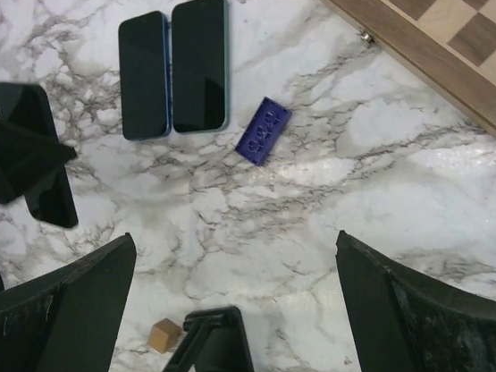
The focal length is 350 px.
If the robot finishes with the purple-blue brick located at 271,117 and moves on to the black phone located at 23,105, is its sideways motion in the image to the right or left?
left
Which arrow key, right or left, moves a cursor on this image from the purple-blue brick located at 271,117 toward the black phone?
left
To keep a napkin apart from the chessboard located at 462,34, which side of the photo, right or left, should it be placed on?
left
